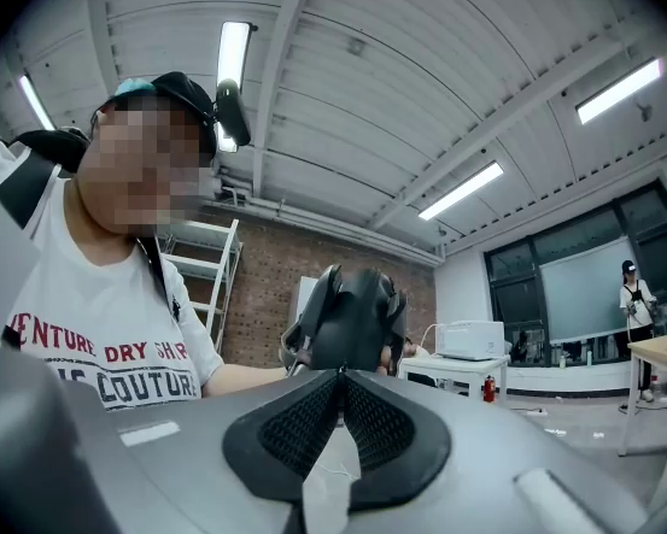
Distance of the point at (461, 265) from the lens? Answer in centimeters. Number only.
314
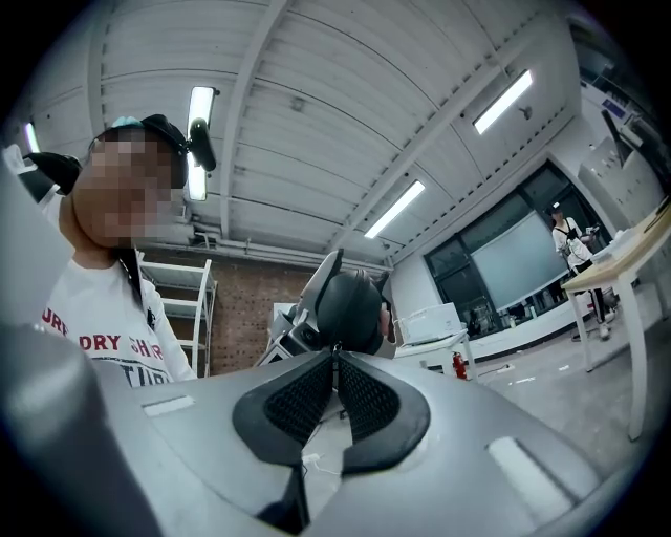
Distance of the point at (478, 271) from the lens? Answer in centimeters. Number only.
246
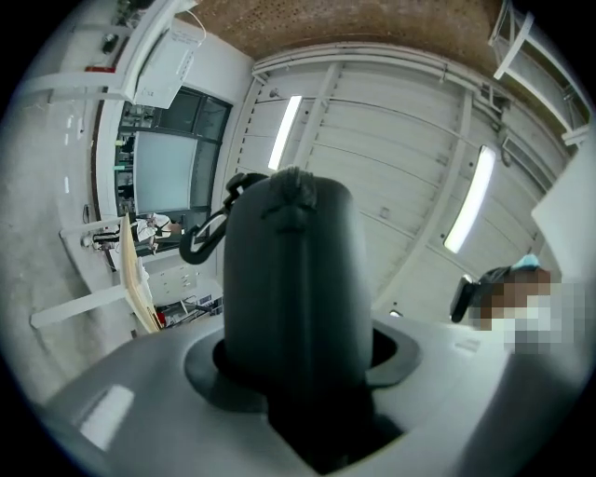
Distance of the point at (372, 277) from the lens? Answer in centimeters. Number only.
184
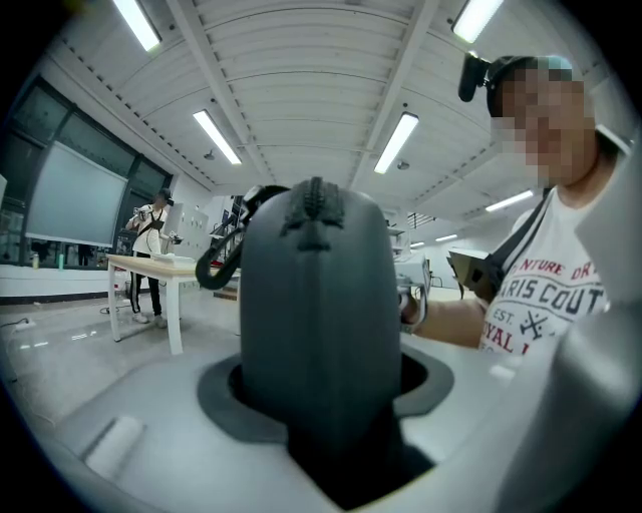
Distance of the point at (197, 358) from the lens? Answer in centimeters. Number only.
4
